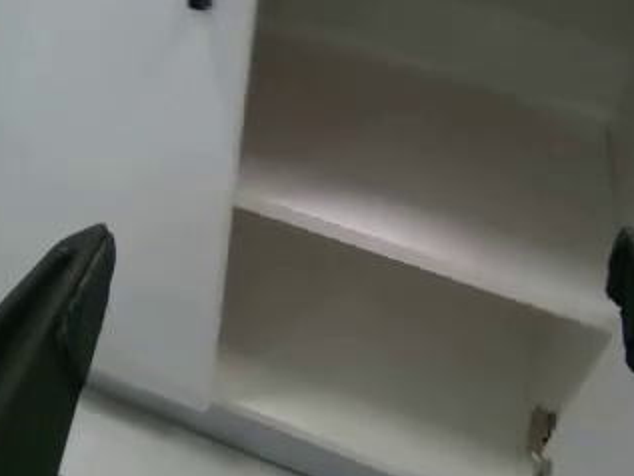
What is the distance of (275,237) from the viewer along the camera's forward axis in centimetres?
95.6

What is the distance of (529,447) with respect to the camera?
0.670 metres

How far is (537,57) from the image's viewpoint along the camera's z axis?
2.855 ft

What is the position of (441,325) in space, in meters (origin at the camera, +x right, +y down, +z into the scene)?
(0.166, 0.119, 0.878)

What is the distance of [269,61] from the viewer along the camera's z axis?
0.852 meters

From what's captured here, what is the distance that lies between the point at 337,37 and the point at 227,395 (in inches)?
20.51

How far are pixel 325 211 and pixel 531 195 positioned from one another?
24.1 centimetres

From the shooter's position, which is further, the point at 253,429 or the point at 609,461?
the point at 253,429

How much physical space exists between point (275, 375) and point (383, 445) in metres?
0.155

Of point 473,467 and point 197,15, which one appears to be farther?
point 473,467

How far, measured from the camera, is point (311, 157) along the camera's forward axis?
692 millimetres

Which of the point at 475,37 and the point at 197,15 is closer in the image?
the point at 197,15

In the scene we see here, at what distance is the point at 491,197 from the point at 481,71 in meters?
0.291

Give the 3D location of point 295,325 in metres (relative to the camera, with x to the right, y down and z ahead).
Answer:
(-0.031, 0.116, 0.852)

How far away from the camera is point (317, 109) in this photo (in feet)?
2.550

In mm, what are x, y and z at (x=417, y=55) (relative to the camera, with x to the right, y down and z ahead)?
(138, -254, 916)

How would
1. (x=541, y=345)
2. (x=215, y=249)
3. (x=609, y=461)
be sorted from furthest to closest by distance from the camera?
(x=541, y=345) → (x=215, y=249) → (x=609, y=461)

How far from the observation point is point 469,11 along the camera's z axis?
0.864 meters

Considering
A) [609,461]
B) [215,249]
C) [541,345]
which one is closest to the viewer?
[609,461]

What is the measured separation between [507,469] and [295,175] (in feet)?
1.340

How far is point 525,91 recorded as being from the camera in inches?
35.34

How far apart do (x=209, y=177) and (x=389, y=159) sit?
0.211m

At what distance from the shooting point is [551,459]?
629mm
